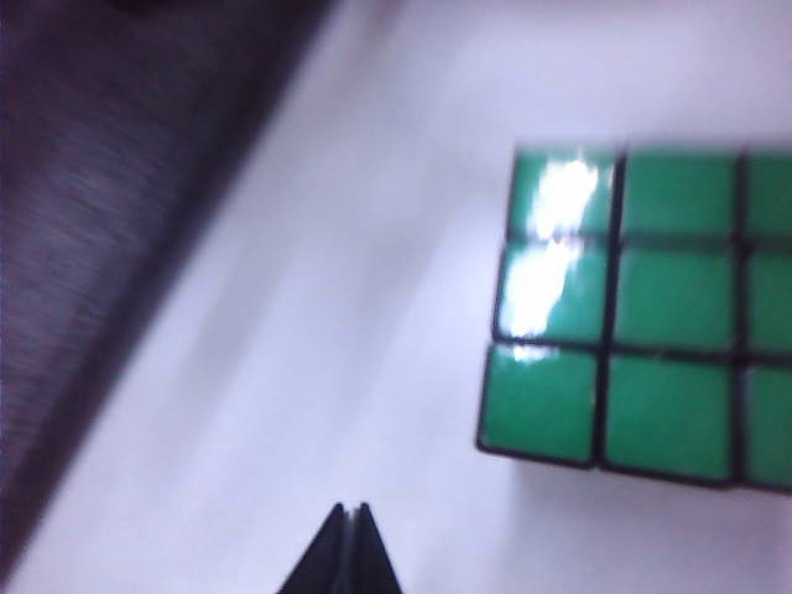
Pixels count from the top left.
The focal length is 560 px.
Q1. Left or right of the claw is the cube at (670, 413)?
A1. Right!

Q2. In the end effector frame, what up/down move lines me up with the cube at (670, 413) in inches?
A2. Nudge it 0.7 inches up.

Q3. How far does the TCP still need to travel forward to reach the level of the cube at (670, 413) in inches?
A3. Around 0.2 inches forward.

